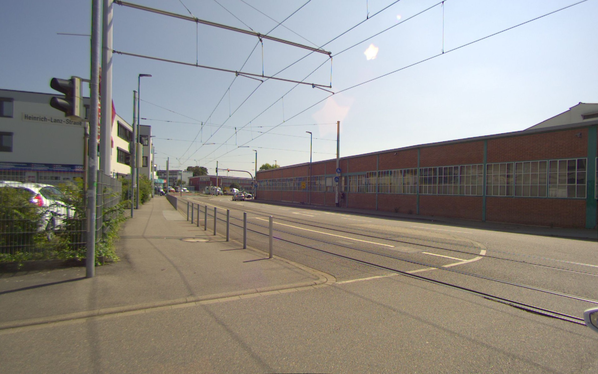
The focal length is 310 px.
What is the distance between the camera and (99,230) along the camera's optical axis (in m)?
6.10

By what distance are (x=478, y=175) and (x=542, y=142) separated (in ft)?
13.2

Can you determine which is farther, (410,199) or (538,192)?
(410,199)

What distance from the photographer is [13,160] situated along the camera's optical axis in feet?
106

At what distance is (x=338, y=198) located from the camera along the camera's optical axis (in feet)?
110

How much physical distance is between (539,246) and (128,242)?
1134 centimetres

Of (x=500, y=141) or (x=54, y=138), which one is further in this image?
(x=54, y=138)

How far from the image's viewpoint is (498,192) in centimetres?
1891

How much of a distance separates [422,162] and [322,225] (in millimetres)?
13618

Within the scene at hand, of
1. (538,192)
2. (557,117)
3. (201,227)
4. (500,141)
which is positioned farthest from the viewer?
(557,117)

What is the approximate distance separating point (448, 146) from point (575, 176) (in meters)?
7.48

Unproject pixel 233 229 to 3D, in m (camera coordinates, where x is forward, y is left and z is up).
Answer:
(11.61, 2.56, -1.47)

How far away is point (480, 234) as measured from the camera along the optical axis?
11.4 meters

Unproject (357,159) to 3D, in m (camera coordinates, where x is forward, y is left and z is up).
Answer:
(31.40, -5.71, 2.93)

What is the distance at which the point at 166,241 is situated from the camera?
7.92 m

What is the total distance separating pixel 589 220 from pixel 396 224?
9.69 m

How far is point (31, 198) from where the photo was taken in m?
7.26

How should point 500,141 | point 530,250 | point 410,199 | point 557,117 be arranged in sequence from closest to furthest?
1. point 530,250
2. point 500,141
3. point 410,199
4. point 557,117

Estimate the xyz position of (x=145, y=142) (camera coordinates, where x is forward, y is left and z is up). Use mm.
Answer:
(51932, 26296, 7662)

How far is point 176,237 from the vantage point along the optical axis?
886 centimetres

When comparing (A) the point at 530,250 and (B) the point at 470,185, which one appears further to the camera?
(B) the point at 470,185

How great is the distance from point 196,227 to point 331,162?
86.0ft

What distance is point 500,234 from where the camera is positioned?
1214 cm
